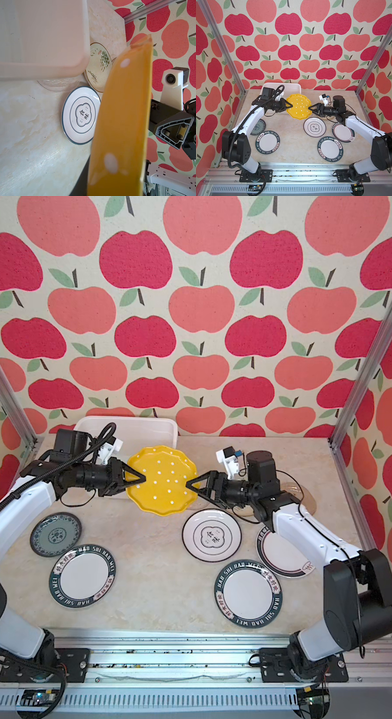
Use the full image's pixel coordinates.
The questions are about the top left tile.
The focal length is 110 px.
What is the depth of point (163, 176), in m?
0.444
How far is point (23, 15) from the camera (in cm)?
24.2
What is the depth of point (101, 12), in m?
0.499
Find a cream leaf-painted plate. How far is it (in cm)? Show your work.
Position in the image: (99, 68)
Edge pixels: (93, 88), (103, 46)
Apparent size = √((103 − 93)² + (88 − 46)²) = 43 px
Real size ≈ 16.9 cm
Distance = focal length × real size ÷ apparent size = 110 × 16.9 ÷ 43 = 43.2 cm
